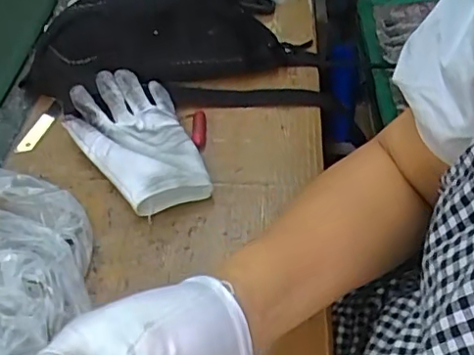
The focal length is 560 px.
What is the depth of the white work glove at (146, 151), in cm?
54.7
